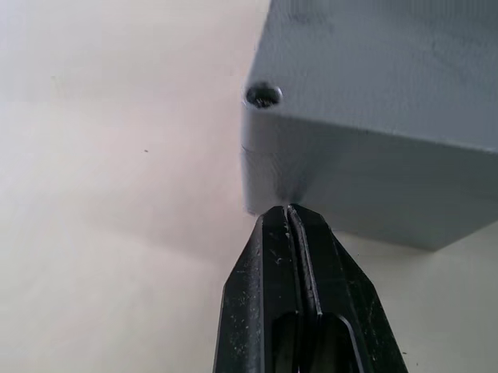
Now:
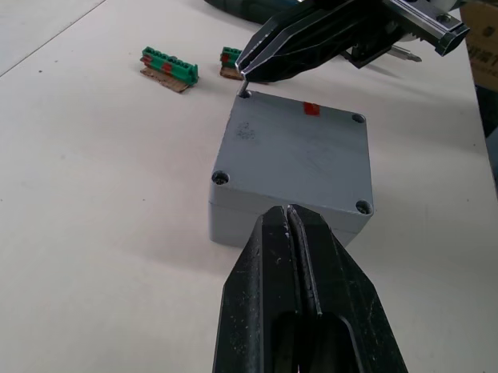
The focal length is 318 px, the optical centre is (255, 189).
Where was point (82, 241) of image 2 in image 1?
[52, 215]
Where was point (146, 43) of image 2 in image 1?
out of view
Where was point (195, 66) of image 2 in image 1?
out of view
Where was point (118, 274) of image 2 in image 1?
[104, 267]
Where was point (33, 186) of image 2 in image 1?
out of view
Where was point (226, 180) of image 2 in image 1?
[273, 101]
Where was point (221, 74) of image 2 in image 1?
out of view
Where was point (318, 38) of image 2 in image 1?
out of view
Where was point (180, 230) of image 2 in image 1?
[199, 195]
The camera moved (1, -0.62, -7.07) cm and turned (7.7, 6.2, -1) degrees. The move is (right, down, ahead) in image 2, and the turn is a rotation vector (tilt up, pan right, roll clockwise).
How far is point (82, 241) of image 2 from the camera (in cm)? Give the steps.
Same point in image 1: (52, 215)
Lens distortion: small
Corrected for the turn = (52, 215) rotated by (-7.7, -6.2, 1) degrees = (-6, 259)
Shift in x = -6 − 82 = -88 px
Pixels from centre = -6 − 255 = -261 px
Depth = (focal length × move right − pixels from centre × move ahead) / shift = (318 × 1 − (-261) × (-7.07)) / (-88) = (318 − 1845.27) / (-88) = -1527.27 / (-88) = 17.4 cm
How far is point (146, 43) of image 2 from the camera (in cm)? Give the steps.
Same point in image 1: out of view, so can't triangulate
Depth ≈ 28.8 cm
